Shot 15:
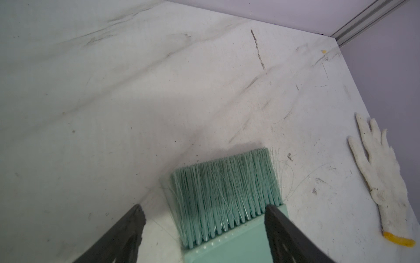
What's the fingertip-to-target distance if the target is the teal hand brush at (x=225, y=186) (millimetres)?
It measures 58 millimeters.
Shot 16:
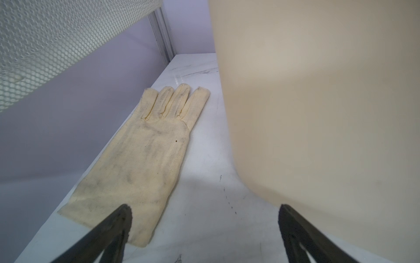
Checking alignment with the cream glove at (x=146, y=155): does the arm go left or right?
Should be left.
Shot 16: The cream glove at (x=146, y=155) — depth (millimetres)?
The depth is 207 millimeters.
